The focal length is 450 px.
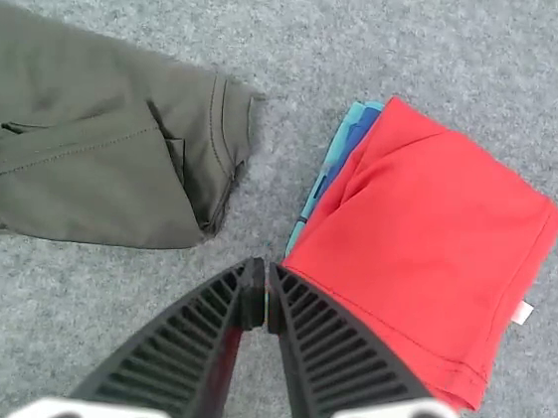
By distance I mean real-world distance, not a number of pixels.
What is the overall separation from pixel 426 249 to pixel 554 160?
214 mm

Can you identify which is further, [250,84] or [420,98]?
[420,98]

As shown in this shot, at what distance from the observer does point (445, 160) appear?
0.949 ft

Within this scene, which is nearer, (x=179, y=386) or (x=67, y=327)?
(x=179, y=386)

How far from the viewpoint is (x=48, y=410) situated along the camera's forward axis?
7.1 centimetres

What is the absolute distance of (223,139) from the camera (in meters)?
0.32

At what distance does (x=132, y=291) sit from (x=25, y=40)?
0.573ft

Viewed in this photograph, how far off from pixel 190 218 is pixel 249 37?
143 mm

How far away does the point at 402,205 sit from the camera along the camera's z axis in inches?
11.22

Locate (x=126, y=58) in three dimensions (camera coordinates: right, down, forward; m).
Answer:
(-0.103, -0.103, 0.307)

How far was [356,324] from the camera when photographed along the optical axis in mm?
100

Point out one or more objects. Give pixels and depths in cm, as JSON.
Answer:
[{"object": "blue shirt", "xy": [334, 164], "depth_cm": 31.6}]

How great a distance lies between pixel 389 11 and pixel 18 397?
1.258 feet

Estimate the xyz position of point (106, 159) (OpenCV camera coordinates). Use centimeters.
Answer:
(-11.2, -3.3, 29.7)

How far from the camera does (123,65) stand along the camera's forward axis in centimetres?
30.6

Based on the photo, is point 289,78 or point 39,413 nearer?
point 39,413

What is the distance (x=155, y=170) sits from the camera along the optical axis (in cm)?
30.5

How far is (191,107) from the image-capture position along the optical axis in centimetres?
31.6
